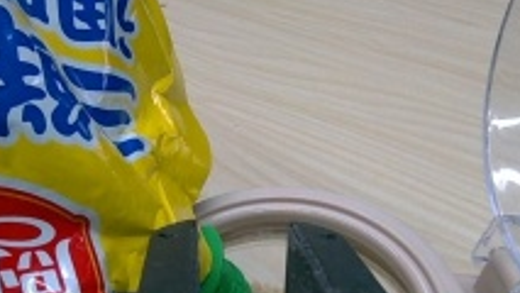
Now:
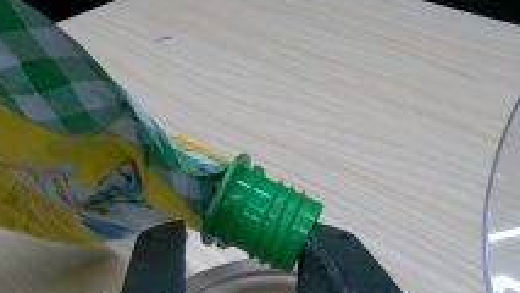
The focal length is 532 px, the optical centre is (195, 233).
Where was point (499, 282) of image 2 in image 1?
[501, 177]
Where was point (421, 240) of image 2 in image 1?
[426, 186]
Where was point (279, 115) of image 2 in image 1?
[278, 74]
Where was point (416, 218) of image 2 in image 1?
[421, 165]
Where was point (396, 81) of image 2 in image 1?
[396, 33]
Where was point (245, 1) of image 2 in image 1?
out of view
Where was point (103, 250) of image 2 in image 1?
hidden
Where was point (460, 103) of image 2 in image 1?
[462, 51]
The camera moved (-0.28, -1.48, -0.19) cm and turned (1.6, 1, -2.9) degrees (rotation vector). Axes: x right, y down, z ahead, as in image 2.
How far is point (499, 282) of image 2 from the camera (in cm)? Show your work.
Same point in image 1: (501, 177)
Lens distortion: small
Corrected for the turn = (501, 177) rotated by (-1.6, -1, 2.9) degrees = (490, 208)
Shift in y = 208 - 282 = -74 px
Pixels from centre = 208 - 233 = -25 px
Depth = (focal length * move down - pixels from centre * move ahead) / shift = (532 * (-1.48) - (-25) * (-0.19)) / (-74) = (-787.36 - 4.75) / (-74) = -792.11 / (-74) = 10.7 cm
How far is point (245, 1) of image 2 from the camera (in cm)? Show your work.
Same point in image 1: out of view, so can't triangulate
Depth by eye ~ 52.5 cm
